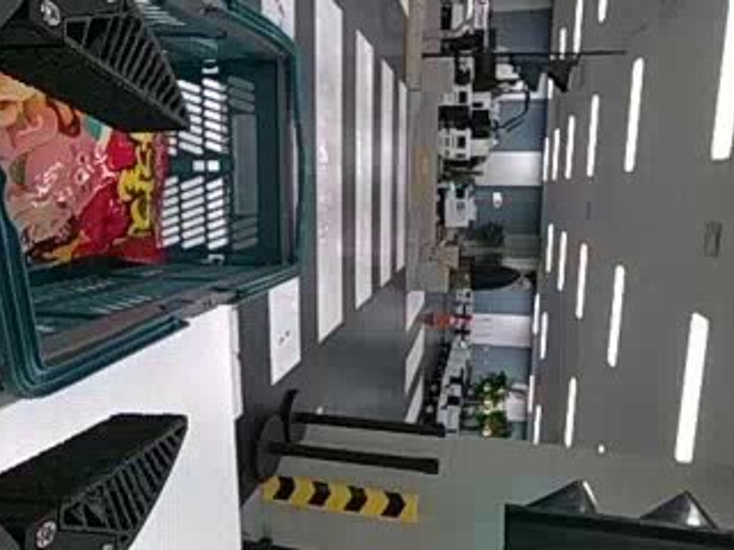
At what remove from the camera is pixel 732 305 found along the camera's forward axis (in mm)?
3250

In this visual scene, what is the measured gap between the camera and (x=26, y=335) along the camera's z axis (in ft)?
0.606

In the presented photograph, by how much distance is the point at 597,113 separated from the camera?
7610 millimetres

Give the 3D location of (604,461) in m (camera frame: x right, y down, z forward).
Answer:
(1.333, 1.052, 2.761)

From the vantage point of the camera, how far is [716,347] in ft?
11.341

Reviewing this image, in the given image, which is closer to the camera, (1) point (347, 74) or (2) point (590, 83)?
(1) point (347, 74)

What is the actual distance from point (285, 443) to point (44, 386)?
2.496 metres

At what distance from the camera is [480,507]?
7.741ft

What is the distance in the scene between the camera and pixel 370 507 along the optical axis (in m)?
2.418

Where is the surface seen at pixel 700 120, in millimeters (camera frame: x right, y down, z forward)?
(2670, -1241, 3900)

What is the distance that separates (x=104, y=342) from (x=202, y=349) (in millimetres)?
373

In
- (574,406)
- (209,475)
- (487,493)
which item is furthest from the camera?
(574,406)

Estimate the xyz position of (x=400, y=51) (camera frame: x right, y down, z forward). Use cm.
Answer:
(37.0, -248.8, 549.3)

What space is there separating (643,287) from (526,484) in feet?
11.334

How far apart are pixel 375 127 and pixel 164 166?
14.144ft

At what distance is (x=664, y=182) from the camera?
463.1 cm

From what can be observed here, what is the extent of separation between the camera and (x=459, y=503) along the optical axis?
2399mm

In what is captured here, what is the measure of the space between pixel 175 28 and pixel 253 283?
19.3 centimetres

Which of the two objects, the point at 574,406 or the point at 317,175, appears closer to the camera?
the point at 317,175

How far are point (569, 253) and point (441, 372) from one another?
360.6cm

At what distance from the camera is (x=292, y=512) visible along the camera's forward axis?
2528 mm

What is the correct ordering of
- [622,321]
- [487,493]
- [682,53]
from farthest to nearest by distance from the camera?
[622,321], [682,53], [487,493]

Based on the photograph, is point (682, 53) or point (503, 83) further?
point (503, 83)
